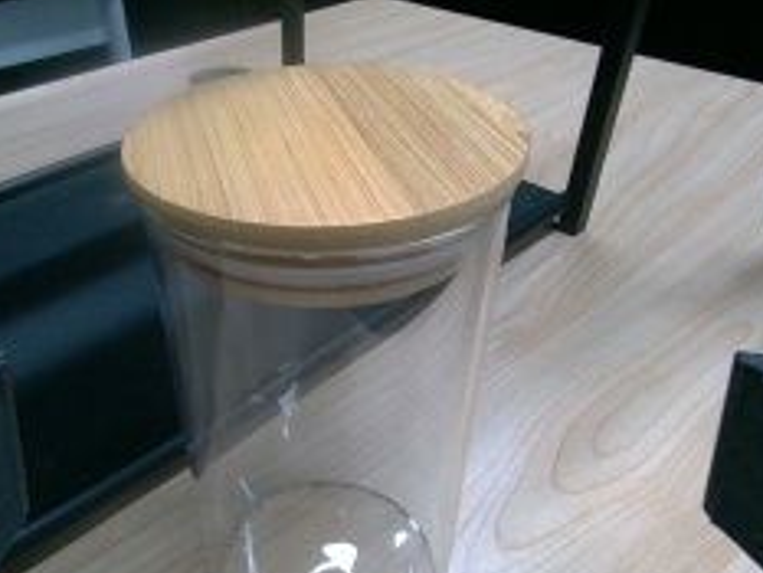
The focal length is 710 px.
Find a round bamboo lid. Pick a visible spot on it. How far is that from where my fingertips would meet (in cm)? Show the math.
Where the fingertips would meet: at (356, 378), depth ≈ 11.2 cm
Round bamboo lid: at (322, 158), depth ≈ 11.0 cm
Ahead = object depth - fingertip depth = 11.0 - 11.2 = -0.2 cm
Right of the fingertips ≈ -0.5 cm
Down from the fingertips ≈ -3.4 cm
Straight-line distance = √(ahead² + right² + down²) = √((-0.2)² + (-0.5)² + (-3.4)²) = 3.4 cm
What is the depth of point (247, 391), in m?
0.123
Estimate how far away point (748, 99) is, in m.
0.460
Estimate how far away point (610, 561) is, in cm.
19.8
